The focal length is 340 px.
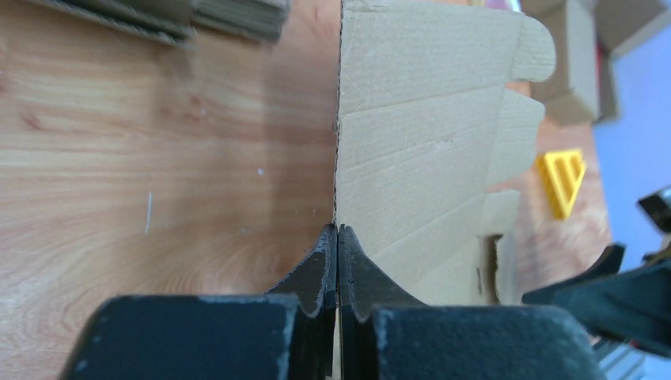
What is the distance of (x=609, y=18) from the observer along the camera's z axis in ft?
2.012

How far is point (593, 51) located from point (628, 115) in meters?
0.194

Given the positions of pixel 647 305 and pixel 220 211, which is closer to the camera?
pixel 220 211

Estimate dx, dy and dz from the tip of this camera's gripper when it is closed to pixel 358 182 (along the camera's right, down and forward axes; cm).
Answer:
(1.0, -2.3, 3.0)

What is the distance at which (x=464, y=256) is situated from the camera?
316 millimetres

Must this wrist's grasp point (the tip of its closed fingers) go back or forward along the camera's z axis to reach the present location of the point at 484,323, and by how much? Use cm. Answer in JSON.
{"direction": "back", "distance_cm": 11.6}

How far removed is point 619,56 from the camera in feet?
2.090

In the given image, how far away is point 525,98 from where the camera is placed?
275 mm

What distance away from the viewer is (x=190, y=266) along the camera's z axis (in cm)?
19.3

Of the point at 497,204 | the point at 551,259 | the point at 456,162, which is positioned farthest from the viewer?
the point at 551,259

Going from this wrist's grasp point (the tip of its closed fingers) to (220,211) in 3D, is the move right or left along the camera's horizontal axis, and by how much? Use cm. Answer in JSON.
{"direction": "left", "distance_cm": 7.2}

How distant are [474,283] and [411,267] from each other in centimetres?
12.0

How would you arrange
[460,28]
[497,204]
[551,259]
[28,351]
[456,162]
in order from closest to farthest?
[28,351] → [460,28] → [456,162] → [497,204] → [551,259]

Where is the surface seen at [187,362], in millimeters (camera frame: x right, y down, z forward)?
(-14, 15, 30)

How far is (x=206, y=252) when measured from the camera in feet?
0.655

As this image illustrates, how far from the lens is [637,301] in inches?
10.03

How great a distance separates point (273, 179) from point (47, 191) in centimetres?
11.8

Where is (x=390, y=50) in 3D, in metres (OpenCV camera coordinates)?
(0.024, -0.070, 0.167)

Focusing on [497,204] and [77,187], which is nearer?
[77,187]

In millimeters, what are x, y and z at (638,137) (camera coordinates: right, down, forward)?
(541, -102, 615)

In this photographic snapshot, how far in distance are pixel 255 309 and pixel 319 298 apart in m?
0.043

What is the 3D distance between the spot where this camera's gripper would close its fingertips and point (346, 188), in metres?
0.032

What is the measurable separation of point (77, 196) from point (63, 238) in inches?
0.82

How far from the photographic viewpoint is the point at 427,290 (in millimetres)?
284

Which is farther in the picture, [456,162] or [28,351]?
[456,162]

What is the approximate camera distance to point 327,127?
0.266 meters
